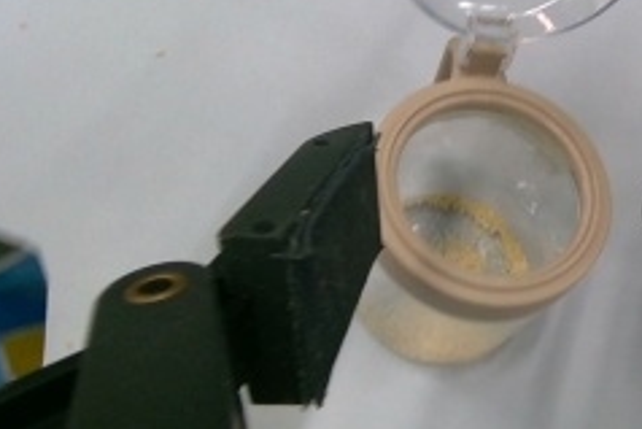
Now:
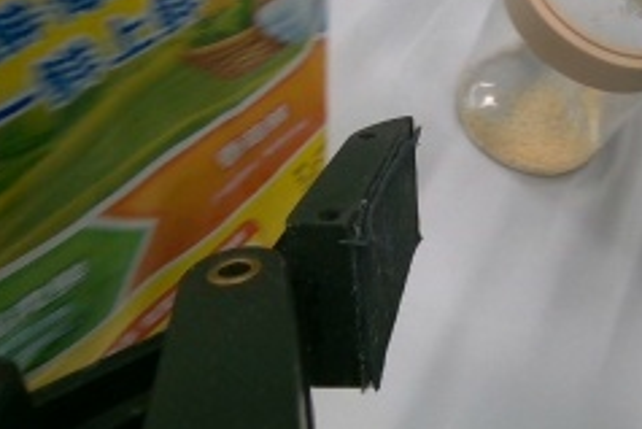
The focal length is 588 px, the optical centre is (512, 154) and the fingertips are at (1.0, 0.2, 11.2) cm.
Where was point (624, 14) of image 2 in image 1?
[529, 196]
